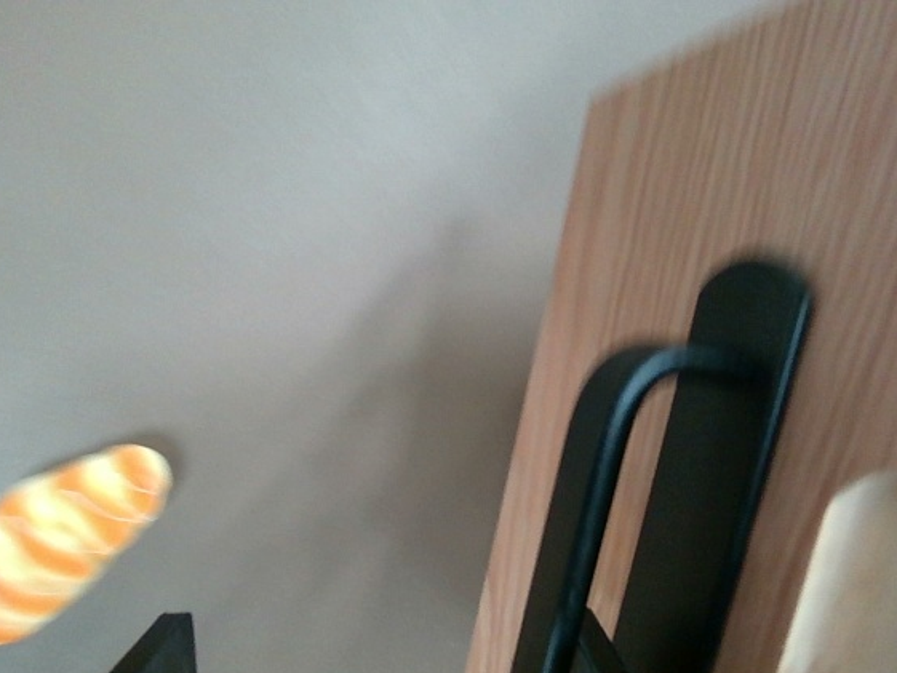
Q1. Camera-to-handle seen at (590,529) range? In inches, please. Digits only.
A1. 4.4

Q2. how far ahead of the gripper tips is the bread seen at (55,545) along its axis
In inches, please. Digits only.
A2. 6.1

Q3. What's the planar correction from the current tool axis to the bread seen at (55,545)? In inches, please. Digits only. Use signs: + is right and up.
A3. -7.0, -2.1

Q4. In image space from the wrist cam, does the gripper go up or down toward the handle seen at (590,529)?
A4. up

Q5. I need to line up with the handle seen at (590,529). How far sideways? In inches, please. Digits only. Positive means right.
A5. +1.7

